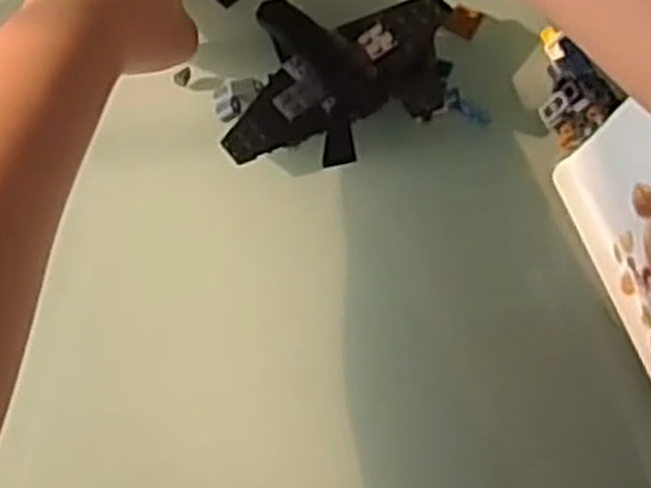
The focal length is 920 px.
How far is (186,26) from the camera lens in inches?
16.07

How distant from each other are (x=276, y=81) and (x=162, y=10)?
3.09 inches

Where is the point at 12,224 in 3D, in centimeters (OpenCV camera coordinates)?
(-9.9, -0.6, 28.6)

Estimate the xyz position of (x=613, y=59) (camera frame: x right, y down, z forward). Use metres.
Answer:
(0.088, -0.057, 0.289)

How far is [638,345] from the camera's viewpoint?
419 mm

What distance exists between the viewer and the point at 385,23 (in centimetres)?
44.3

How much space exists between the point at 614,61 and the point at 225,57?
227mm

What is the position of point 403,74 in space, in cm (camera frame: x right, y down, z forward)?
(3.6, -7.9, 43.1)

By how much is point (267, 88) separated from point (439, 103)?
0.08m

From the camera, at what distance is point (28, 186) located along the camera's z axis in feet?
0.97

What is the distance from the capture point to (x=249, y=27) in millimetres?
471

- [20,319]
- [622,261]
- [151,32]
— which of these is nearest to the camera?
[20,319]

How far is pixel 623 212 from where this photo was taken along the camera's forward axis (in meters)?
0.41

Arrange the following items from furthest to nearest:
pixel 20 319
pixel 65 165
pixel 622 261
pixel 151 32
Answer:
pixel 622 261 → pixel 151 32 → pixel 65 165 → pixel 20 319

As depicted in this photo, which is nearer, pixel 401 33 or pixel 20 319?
pixel 20 319

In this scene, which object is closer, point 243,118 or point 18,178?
point 18,178

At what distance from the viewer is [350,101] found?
0.42 m

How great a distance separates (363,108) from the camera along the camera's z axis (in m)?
0.42

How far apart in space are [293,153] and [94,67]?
0.425 ft

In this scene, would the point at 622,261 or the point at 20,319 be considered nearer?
the point at 20,319

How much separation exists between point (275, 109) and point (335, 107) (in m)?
0.03

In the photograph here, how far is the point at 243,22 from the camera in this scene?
18.55 inches

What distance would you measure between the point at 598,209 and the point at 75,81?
0.798 feet
